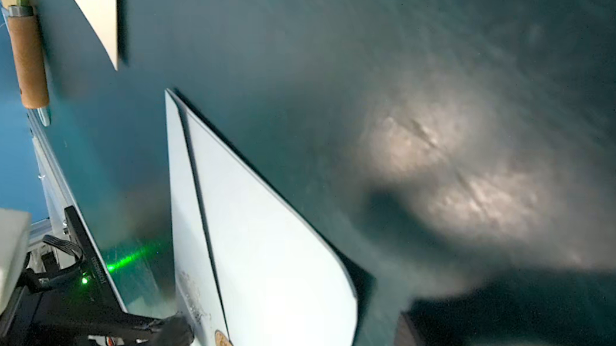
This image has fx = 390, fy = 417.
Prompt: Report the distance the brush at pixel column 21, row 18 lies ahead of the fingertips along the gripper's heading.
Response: The forward offset of the brush at pixel column 21, row 18 from the gripper's fingertips along the approach axis is 11.1 inches.

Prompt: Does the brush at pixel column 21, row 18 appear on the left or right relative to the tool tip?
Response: Relative to the end effector, the brush at pixel column 21, row 18 falls on the left.

